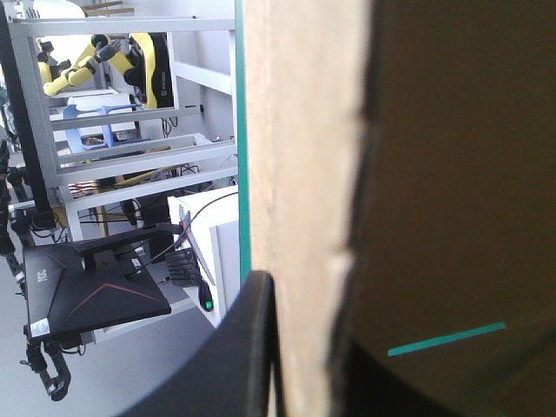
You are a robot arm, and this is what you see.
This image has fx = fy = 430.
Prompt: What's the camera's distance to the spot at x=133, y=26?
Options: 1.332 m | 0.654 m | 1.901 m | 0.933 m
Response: 1.901 m

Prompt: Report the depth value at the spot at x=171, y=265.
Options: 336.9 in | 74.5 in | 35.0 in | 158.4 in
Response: 74.5 in

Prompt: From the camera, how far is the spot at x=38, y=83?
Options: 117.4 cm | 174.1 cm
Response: 174.1 cm

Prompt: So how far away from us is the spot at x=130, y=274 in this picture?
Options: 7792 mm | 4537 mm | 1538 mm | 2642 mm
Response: 1538 mm

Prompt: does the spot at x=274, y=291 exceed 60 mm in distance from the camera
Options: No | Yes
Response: Yes

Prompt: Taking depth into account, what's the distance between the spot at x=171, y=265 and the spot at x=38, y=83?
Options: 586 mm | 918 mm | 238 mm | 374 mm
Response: 918 mm

